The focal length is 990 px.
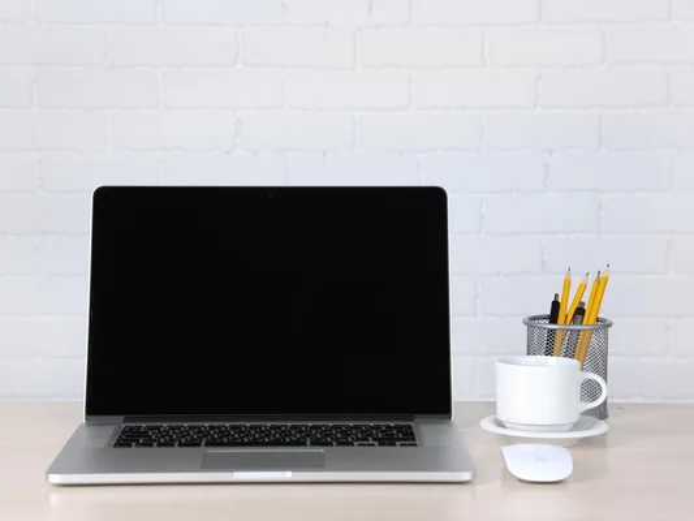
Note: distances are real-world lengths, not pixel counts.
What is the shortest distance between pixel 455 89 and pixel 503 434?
25.9 inches

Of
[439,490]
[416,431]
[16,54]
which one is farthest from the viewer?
[16,54]

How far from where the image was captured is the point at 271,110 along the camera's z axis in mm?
1640

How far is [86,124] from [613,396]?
100 centimetres

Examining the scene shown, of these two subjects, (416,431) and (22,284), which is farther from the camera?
(22,284)

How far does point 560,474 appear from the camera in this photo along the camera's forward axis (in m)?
1.04

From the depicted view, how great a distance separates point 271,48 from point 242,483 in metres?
0.83

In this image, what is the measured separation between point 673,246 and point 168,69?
893 millimetres

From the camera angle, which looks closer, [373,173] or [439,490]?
[439,490]

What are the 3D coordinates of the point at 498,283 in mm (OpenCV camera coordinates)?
(255, 38, 1670)

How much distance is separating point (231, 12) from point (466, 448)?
84 centimetres

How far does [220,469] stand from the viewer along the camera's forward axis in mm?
1047

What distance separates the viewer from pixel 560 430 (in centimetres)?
121

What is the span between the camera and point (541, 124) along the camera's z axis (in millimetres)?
1647

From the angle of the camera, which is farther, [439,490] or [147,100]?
[147,100]

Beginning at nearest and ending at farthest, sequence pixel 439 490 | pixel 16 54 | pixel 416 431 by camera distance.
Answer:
pixel 439 490, pixel 416 431, pixel 16 54

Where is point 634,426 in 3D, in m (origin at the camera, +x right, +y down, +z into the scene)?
(0.39, 0.22, 1.33)

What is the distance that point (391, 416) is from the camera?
4.22ft

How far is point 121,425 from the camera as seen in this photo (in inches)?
49.3

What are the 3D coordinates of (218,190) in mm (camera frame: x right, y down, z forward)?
(-174, -94, 1329)

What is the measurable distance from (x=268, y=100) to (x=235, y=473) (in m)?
0.77

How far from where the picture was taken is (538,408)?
1.20 m

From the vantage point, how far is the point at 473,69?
1.64 meters
